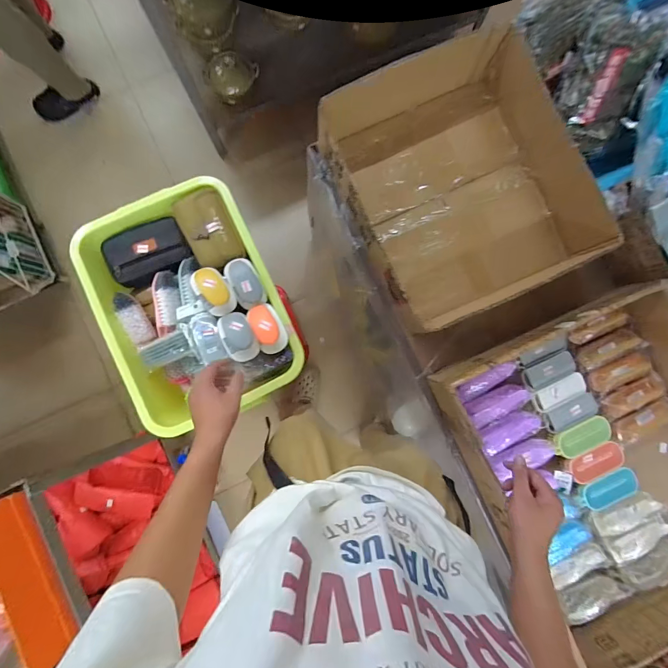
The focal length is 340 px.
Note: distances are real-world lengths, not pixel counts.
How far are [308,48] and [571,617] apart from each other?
189.4 cm

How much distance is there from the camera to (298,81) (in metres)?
1.388

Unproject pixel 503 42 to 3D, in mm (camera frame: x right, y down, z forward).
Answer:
(349, -599, 693)

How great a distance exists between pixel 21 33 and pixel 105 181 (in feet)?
1.683

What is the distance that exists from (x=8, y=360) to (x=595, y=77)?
220.8cm

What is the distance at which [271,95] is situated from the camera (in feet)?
4.608

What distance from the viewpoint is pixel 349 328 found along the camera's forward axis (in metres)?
1.409

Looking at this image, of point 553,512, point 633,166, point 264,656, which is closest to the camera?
point 264,656

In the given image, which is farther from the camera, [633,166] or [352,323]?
[352,323]

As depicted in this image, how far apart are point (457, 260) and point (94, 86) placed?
1683mm

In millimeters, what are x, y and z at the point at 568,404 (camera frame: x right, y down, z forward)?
(502, 151, 721)

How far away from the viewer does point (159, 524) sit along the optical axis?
0.408 m

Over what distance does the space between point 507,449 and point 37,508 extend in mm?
982

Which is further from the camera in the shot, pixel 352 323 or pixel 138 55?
pixel 138 55

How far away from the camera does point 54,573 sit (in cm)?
68.9

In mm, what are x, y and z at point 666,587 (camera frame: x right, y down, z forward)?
(631, 481, 639)

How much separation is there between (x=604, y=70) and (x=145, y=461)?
1.666m

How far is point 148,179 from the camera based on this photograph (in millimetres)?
1608

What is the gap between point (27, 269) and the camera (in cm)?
128.4

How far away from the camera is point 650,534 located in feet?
2.223

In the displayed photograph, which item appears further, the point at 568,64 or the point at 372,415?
the point at 372,415

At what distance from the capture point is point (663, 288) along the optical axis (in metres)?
0.660

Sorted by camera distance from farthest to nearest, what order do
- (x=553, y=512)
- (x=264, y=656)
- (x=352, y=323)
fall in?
(x=352, y=323), (x=553, y=512), (x=264, y=656)
